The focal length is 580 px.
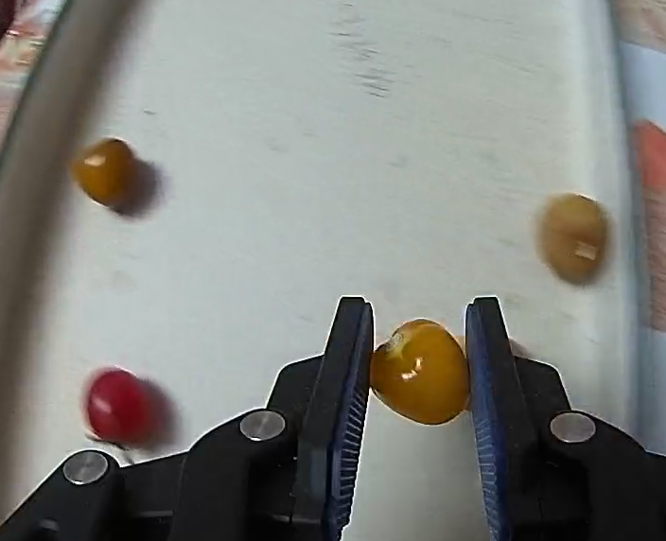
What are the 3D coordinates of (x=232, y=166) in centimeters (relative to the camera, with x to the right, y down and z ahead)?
(-3.7, -3.6, 20.5)

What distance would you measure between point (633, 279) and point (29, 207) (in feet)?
0.680

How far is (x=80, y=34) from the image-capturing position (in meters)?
0.206

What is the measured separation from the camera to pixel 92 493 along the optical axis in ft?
0.242

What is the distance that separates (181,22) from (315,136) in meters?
0.083

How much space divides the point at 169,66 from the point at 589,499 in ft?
0.696

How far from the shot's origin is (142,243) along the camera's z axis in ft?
0.651

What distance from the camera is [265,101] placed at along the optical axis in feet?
0.696

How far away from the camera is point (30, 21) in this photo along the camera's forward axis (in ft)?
0.769

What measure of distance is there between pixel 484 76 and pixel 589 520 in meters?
0.187

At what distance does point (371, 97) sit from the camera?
0.694 ft

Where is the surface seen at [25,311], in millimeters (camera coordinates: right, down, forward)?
(-113, 19, 193)

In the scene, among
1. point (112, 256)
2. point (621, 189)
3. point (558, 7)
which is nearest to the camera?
point (621, 189)

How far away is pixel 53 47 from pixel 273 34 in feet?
0.293

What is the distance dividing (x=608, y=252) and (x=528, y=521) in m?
0.133

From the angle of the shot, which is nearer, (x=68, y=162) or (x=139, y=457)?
(x=139, y=457)

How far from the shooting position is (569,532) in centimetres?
7.0

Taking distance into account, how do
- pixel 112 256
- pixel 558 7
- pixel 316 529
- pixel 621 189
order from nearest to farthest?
pixel 316 529
pixel 621 189
pixel 112 256
pixel 558 7

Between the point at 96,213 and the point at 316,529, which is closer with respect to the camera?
the point at 316,529

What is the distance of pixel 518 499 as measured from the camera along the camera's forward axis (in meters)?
0.074

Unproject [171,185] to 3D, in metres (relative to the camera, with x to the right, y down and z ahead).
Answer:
(-0.059, -0.029, 0.204)

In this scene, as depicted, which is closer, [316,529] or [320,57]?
[316,529]

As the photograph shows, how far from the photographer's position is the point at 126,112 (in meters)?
0.214
